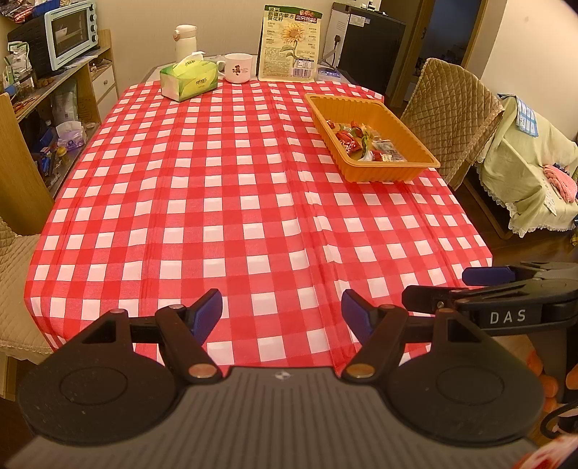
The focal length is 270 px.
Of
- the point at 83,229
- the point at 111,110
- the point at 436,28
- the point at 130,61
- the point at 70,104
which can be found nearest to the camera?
the point at 83,229

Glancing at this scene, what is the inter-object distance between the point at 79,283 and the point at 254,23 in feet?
4.768

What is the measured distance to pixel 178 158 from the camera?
1.529ft

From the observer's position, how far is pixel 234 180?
444 mm

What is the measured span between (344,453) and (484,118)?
3.534 feet

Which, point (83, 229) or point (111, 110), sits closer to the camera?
point (83, 229)

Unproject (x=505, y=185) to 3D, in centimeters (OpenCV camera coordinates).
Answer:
(167.3, -32.1, 148.5)

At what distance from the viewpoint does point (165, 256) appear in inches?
13.16

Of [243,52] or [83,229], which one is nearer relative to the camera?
[83,229]

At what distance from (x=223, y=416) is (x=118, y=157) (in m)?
0.548

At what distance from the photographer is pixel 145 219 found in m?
0.367

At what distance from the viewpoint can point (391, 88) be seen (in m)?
2.638

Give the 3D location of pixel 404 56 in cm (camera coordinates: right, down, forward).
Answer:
(134.1, -187.1, 228.0)

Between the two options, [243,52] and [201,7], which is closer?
[201,7]

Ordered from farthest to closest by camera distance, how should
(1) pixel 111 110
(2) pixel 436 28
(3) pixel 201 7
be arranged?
(2) pixel 436 28, (3) pixel 201 7, (1) pixel 111 110

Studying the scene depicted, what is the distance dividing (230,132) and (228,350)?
436mm

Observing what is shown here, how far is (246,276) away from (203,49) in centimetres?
141.9

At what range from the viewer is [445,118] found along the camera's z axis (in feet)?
2.914

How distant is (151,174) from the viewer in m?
0.432

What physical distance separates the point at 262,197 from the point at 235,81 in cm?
50.1

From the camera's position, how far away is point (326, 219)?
40.7cm

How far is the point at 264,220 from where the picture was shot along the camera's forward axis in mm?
395

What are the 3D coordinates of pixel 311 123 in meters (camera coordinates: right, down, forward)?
(0.070, -0.248, 0.606)
